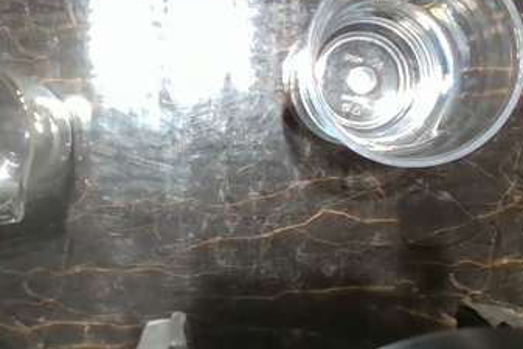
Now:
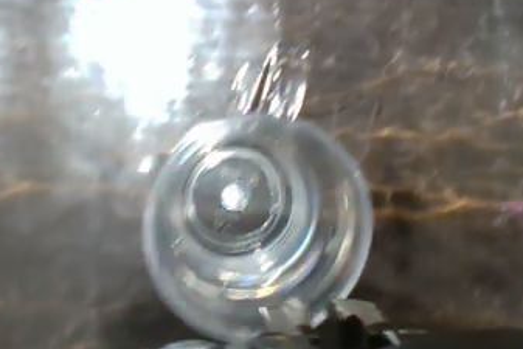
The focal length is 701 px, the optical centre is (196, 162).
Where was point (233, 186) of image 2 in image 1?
[358, 70]
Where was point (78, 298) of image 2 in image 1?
[210, 193]
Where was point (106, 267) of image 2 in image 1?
[235, 162]
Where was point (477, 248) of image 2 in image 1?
out of view
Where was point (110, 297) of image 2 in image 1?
[241, 190]
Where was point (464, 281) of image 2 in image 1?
out of view
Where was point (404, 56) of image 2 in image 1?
out of view
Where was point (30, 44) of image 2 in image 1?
out of view
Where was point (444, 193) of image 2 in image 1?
out of view
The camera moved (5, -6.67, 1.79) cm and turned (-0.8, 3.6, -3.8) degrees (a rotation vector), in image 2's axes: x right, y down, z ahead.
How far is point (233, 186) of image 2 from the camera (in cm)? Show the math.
In image 1: (358, 70)
Lens distortion: small
Corrected for the turn = (358, 70) rotated by (0.8, -3.6, 3.8) degrees = (318, 71)
Shift in y = 71 - 186 = -115 px
Pixels from centre = 71 - 162 = -91 px
Depth = (focal length * move down - pixels from centre * move ahead) / shift = (701 * (-6.67) - (-91) * 1.79) / (-115) = (-4675.67 - (-162.89)) / (-115) = -4512.78 / (-115) = 39.2 cm
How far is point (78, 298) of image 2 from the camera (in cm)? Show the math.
In image 1: (210, 193)
Lens distortion: small
Corrected for the turn = (210, 193) rotated by (0.8, -3.6, 3.8) degrees = (164, 183)
Shift in y = 183 - 298 = -115 px
Pixels from centre = 183 - 162 = 21 px
Depth = (focal length * move down - pixels from centre * move ahead) / shift = (701 * (-6.67) - 21 * 1.79) / (-115) = (-4675.67 - 37.59) / (-115) = -4713.26 / (-115) = 41.0 cm
